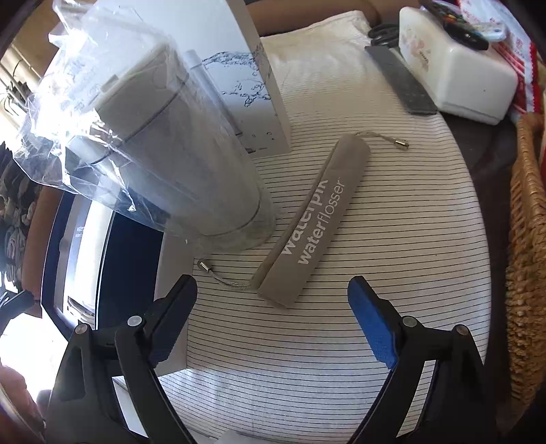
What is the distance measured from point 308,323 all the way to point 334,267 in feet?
0.143

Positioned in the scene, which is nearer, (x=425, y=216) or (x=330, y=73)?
(x=425, y=216)

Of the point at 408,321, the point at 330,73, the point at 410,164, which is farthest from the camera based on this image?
the point at 330,73

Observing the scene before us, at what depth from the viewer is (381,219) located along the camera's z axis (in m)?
0.142

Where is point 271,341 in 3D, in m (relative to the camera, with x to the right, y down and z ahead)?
(0.000, 0.086, 0.133)

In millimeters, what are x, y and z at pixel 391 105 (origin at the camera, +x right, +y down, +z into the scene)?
(132, -126, 179)

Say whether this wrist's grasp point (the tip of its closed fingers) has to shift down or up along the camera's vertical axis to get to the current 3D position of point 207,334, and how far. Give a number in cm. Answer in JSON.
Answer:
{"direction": "down", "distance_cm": 5.6}

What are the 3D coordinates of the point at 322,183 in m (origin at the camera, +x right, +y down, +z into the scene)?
(0.037, -0.026, 0.148)

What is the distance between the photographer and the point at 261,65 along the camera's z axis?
11.0 cm

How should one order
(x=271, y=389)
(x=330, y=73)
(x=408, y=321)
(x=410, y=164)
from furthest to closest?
(x=330, y=73) > (x=410, y=164) > (x=271, y=389) > (x=408, y=321)

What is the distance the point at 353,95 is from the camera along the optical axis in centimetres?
19.9

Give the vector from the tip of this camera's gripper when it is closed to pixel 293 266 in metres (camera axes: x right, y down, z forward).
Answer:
(0.013, -0.006, 0.005)

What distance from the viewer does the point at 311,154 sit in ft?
0.598

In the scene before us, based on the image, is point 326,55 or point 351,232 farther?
point 326,55

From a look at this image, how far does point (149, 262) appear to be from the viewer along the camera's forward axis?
12.1cm

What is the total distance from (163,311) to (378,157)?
187 mm

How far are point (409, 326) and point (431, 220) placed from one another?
104mm

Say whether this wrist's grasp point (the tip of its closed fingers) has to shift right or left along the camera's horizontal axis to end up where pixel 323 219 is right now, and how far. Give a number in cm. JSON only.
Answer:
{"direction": "right", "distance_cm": 3.4}

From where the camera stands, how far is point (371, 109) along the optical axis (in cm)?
18.4

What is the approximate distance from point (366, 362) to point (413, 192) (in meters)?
0.133

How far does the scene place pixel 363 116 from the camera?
0.183 metres

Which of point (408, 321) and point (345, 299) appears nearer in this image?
point (408, 321)

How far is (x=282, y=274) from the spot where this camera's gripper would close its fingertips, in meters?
0.008

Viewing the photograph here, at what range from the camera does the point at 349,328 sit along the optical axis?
0.121 m

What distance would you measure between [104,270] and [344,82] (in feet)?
0.979

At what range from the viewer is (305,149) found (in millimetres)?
186

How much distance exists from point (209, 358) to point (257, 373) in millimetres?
42
